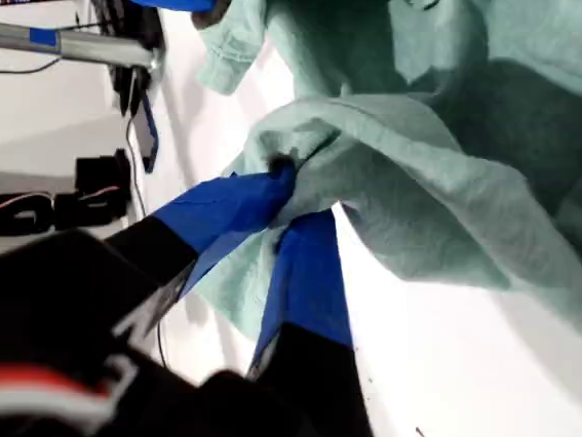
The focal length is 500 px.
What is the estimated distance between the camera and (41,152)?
1072 mm

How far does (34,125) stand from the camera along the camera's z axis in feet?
3.454

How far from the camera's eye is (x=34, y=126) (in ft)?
3.456

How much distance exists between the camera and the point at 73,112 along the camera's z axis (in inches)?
42.13

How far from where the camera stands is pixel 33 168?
1074mm

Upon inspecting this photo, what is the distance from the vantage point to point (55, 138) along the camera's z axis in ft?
3.526

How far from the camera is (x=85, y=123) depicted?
3.559 ft
